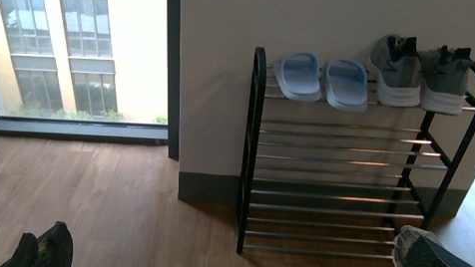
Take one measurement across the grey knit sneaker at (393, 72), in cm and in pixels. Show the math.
Actual size ≈ 15.4 cm
Endpoints: (393, 35), (393, 106)
Size in the image = 106 - 35 = 71 px
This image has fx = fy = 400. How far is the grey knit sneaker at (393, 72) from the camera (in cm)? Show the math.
Depth = focal length × actual size / size in the image = 400 × 15.4 / 71 = 86.8 cm
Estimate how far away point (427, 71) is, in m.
0.82
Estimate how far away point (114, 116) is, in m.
1.61
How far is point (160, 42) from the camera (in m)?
1.39
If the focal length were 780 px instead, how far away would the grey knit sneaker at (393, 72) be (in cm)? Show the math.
Depth = focal length × actual size / size in the image = 780 × 15.4 / 71 = 169.2 cm
